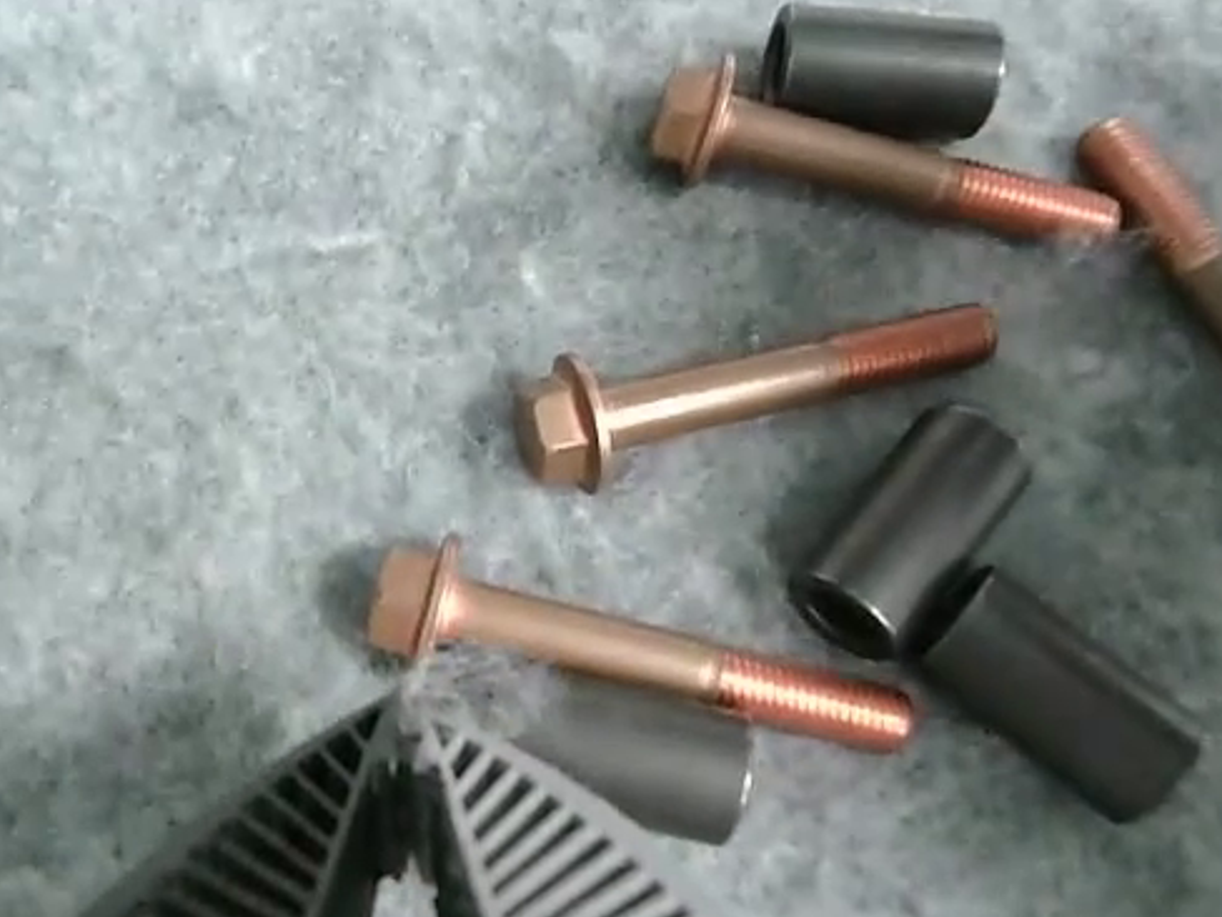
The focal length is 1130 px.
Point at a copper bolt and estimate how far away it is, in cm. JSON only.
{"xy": [424, 607], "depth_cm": 14.6}
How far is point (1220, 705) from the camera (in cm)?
15.6
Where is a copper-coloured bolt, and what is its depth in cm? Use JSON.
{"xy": [1120, 156], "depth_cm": 17.7}
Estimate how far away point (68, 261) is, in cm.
17.4
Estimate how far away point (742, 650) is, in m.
0.152
